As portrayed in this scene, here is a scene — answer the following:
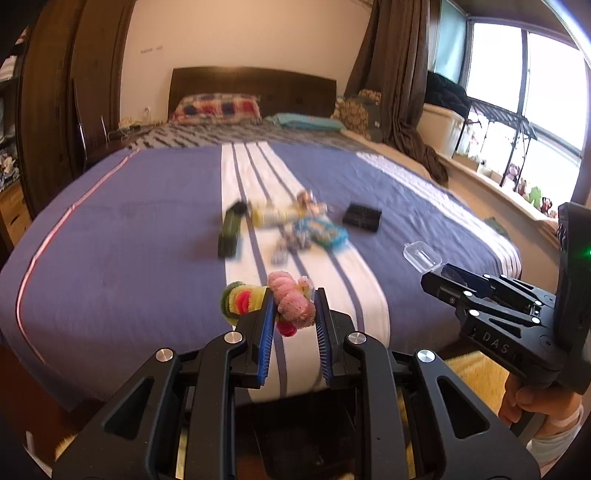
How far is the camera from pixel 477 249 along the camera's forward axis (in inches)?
17.24

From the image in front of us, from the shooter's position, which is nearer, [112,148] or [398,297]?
[398,297]

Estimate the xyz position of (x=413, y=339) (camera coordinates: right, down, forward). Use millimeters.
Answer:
(178, 153, 291)

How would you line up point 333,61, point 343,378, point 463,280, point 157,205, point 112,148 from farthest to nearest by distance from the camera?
point 333,61 → point 112,148 → point 157,205 → point 463,280 → point 343,378

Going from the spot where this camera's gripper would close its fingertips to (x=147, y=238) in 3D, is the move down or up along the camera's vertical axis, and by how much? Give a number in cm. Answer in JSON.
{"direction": "up", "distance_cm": 3.5}

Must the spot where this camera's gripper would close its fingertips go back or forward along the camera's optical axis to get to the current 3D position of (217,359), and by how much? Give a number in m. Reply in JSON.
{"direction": "back", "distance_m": 0.068}

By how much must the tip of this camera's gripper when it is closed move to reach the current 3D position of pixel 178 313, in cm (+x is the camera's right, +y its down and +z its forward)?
(-13.3, 4.9, 9.2)

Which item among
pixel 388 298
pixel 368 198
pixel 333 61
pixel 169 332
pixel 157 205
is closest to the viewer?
pixel 169 332

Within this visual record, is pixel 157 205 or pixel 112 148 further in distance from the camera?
pixel 112 148

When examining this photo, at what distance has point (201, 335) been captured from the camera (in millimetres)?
215

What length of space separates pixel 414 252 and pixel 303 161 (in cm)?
51.9

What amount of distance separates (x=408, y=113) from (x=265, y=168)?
4.299 feet

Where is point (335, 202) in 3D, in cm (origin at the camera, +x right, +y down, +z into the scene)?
(8.9, -8.3, 50.8)

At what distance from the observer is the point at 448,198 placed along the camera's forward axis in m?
0.76

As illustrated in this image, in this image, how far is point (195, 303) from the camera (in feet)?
0.78

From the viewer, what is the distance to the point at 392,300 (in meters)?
0.29

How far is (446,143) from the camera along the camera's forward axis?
115.7 cm

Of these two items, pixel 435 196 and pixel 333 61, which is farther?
pixel 333 61

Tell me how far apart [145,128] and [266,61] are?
1.15 m

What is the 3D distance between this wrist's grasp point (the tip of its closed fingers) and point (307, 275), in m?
0.17

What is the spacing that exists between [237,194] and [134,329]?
1.172 ft

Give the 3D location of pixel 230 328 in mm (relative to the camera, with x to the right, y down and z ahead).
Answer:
(-71, 98, 227)

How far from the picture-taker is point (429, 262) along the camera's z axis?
14.01 inches

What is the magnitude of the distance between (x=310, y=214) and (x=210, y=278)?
223 mm

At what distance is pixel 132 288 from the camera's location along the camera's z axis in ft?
0.75

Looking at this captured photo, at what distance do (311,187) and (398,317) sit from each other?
37.9 centimetres

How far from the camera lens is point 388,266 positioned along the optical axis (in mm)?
332
